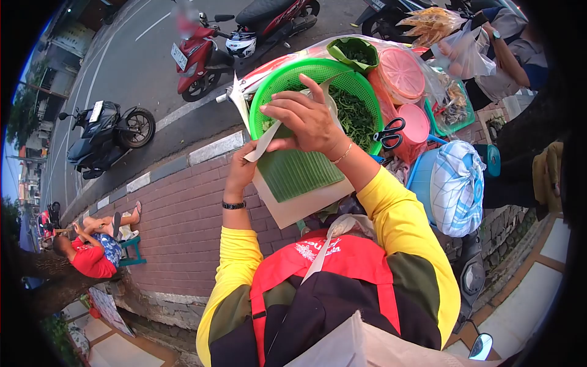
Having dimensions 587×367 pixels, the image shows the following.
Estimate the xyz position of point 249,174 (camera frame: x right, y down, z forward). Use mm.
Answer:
(-90, -16, 409)

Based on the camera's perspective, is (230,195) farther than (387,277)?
Yes

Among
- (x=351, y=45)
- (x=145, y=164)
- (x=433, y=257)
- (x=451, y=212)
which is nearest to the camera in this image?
(x=433, y=257)

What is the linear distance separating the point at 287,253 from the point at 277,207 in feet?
0.622

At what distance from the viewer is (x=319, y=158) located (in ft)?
1.532

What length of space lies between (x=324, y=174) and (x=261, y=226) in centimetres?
111.4

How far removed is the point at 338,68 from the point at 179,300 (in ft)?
8.019

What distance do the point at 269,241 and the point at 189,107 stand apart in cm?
159.5

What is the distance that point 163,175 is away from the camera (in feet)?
5.368

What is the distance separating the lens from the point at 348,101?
1.759ft

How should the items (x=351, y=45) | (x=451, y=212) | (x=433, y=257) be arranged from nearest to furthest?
1. (x=433, y=257)
2. (x=451, y=212)
3. (x=351, y=45)

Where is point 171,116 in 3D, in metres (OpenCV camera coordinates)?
(-1.361, -0.751, 1.756)

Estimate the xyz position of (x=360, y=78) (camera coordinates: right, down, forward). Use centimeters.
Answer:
(20.9, -30.8, 47.0)

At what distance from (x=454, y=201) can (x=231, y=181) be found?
550mm

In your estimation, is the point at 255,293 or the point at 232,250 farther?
the point at 232,250

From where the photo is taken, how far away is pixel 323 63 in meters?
0.472

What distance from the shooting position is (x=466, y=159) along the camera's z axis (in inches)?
13.05

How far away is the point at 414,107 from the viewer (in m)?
0.457

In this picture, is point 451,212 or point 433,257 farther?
point 451,212

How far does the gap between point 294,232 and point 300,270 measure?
1.140 metres

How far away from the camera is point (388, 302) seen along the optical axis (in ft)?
0.538

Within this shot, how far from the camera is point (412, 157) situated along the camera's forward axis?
48.5cm

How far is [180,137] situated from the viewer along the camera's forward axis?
70.09 inches
